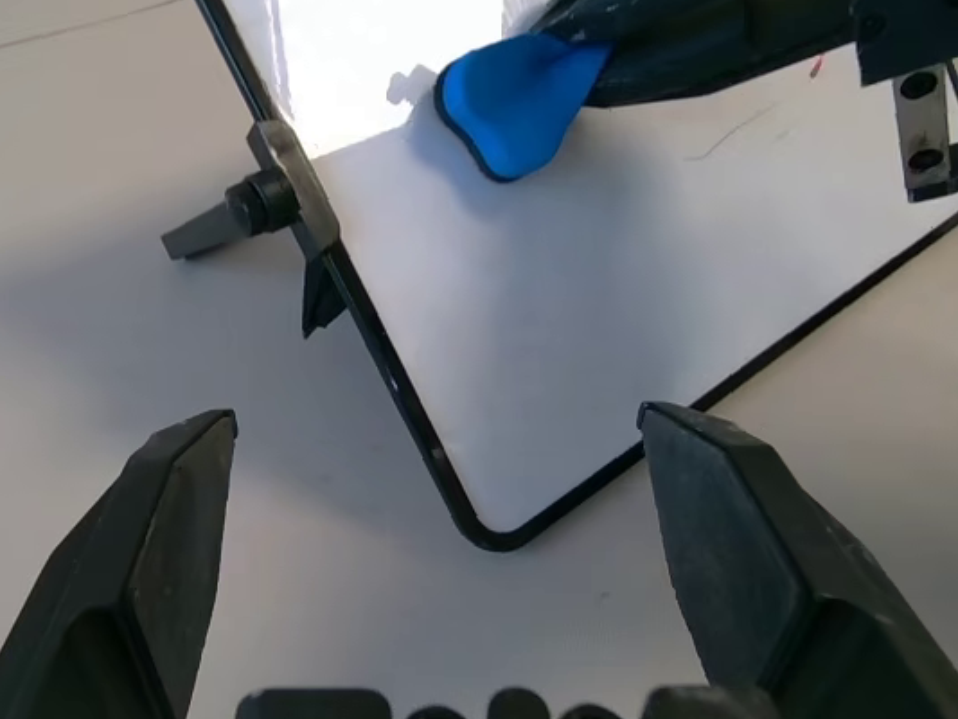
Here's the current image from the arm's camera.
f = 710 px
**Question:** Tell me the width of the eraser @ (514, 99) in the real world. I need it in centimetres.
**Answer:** Probably around 1.8 centimetres.

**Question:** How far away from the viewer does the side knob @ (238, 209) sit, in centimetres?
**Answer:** I'd say 8.5 centimetres.

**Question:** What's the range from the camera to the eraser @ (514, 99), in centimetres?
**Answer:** Maybe 9.6 centimetres.

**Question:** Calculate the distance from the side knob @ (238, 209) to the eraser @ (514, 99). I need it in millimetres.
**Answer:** Around 41 millimetres, point to point.

